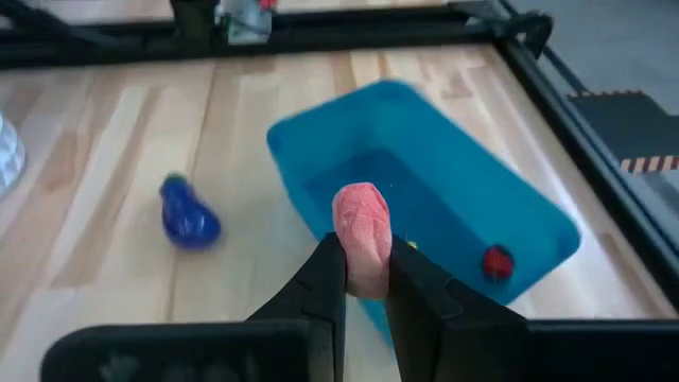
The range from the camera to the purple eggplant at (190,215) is 10in.
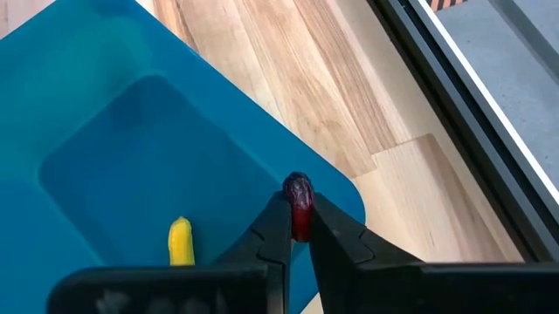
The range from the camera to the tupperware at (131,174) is 7in.
